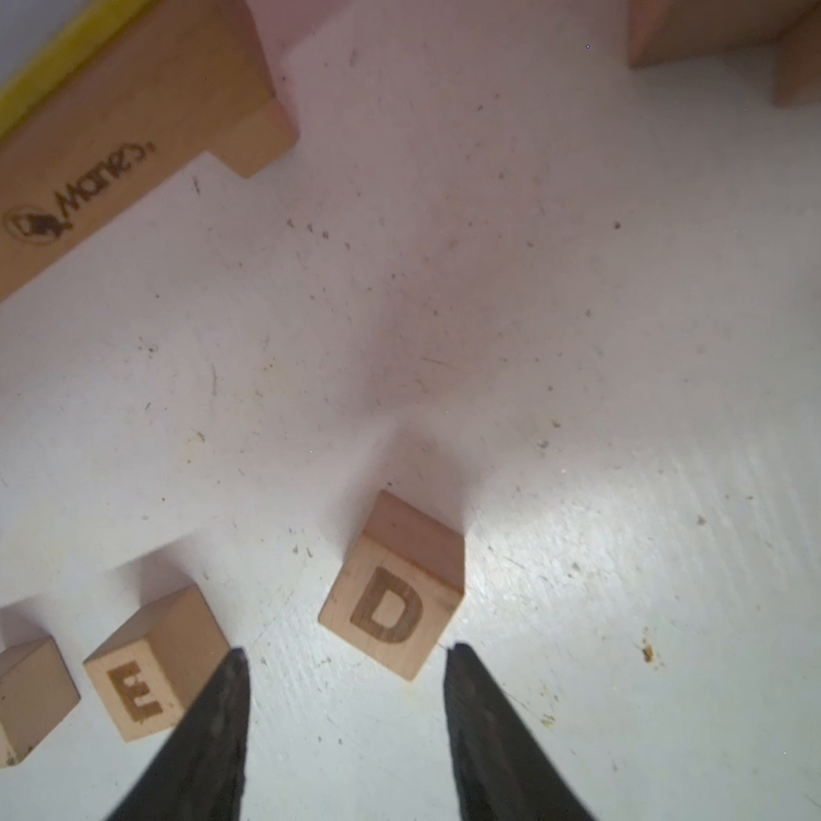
Tell me the gap between the fingertips and the wooden stand at (x=3, y=235).
11.7 centimeters
